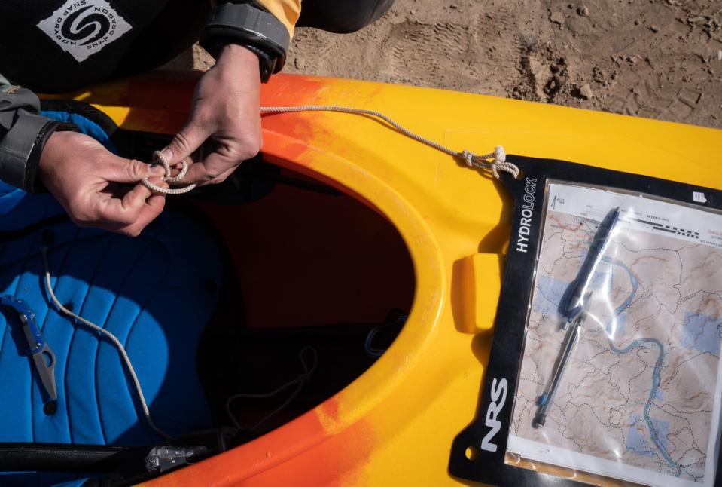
When pixel (247,415) and the rope knot near (490,161) are compared by camera distance, the farther is pixel (247,415).
From the viewpoint of this photo, the white rope near (466,156) is 23.0 inches away.
The picture puts the blue pen near (575,312) at a depth of 21.1 inches.
Pixel (60,304) is more remote from the camera than pixel (700,416) by 6.9 inches.
The straight-line distance between the blue pen near (575,312) and the rope knot near (490,161) is 5.1 inches.
Measured from the camera, pixel (308,162) is 23.4 inches away.
The distance separating pixel (247,415) and the white rope near (466,156) is roughly 12.8 inches.
